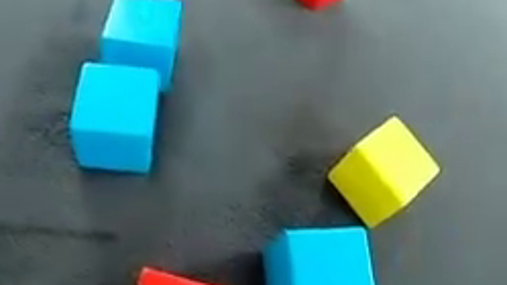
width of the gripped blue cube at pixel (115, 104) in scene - 30 millimetres
